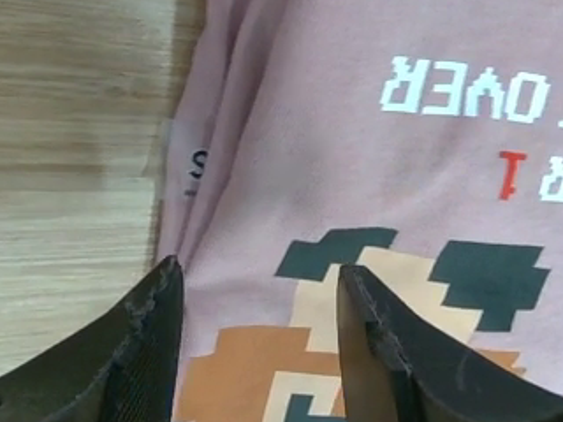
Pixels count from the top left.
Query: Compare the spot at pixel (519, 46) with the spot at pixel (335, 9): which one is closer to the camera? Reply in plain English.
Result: Between the spot at pixel (519, 46) and the spot at pixel (335, 9), the one closer to the camera is the spot at pixel (335, 9).
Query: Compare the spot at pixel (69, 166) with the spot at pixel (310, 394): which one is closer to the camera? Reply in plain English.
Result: Between the spot at pixel (69, 166) and the spot at pixel (310, 394), the one closer to the camera is the spot at pixel (69, 166).
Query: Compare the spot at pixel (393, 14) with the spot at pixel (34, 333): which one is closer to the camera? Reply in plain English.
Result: Between the spot at pixel (393, 14) and the spot at pixel (34, 333), the one closer to the camera is the spot at pixel (393, 14).
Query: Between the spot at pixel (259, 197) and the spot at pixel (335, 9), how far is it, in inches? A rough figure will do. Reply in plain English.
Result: The Euclidean distance from the spot at pixel (335, 9) to the spot at pixel (259, 197) measures 2 inches.
